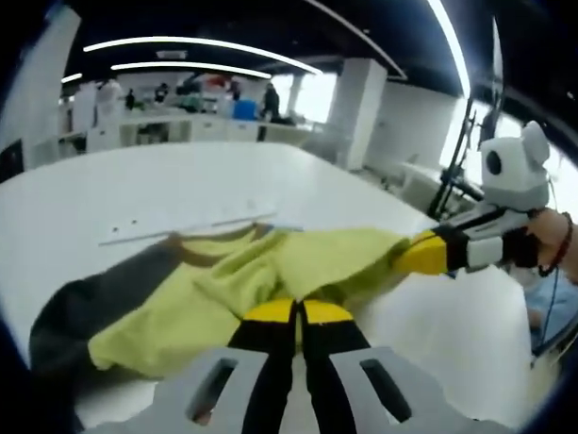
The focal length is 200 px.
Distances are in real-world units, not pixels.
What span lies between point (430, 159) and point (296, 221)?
4485mm

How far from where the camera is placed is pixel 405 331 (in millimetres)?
171

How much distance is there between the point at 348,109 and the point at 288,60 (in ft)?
7.196

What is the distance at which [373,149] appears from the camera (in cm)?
438.7

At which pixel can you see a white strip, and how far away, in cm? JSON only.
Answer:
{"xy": [189, 227], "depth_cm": 26.0}

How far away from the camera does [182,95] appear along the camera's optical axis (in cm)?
414.6

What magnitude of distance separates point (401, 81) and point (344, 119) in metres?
1.928

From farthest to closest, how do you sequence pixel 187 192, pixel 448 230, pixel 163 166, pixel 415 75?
pixel 415 75, pixel 163 166, pixel 187 192, pixel 448 230

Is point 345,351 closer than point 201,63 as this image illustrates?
Yes

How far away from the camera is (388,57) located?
269.7 centimetres

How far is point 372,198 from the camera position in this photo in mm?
538

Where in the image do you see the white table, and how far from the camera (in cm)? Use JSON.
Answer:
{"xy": [175, 186], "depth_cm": 35.7}

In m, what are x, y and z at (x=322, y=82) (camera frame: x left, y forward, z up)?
(-0.843, 4.386, 3.549)

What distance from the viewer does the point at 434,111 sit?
3099 millimetres

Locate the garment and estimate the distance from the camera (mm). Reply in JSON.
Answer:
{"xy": [240, 286], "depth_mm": 177}

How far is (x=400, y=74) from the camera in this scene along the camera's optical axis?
3203 millimetres

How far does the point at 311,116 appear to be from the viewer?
483.7 centimetres

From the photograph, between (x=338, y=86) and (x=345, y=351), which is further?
(x=338, y=86)

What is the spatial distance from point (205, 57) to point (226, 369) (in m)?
6.351

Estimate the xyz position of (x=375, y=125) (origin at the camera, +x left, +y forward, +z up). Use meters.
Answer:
(-2.119, 4.230, 2.264)
